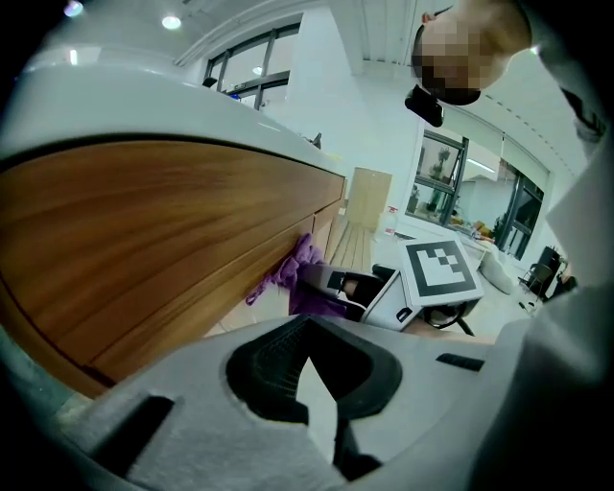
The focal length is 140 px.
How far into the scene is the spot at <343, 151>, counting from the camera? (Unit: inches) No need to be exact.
84 inches.
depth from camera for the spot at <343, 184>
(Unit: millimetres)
461 millimetres.
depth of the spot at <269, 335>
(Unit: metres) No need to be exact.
0.07 metres.
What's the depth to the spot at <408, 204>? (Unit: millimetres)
2243 millimetres.
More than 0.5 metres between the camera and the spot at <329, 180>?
No.
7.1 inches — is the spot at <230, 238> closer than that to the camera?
Yes.
